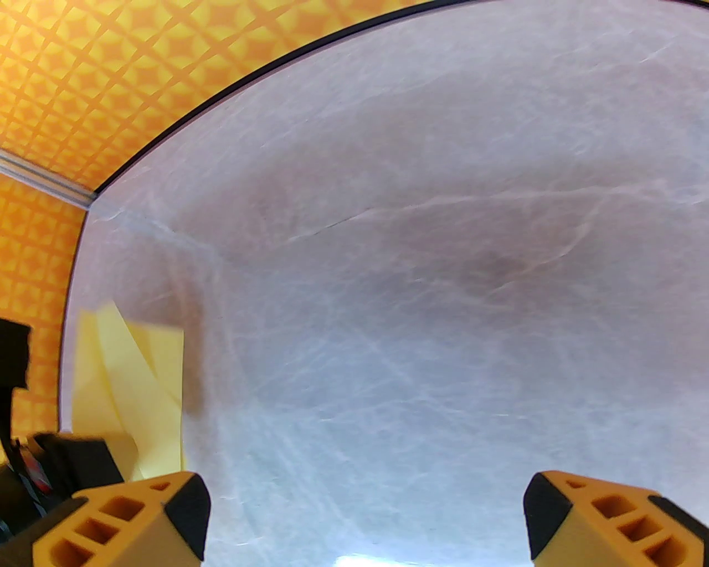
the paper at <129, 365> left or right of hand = Left.
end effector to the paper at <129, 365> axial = 5.0 inches.
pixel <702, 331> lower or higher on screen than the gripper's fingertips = Higher.
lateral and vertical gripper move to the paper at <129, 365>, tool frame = Left 6.8 inches; down 2.4 inches.
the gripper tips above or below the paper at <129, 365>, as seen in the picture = Below.
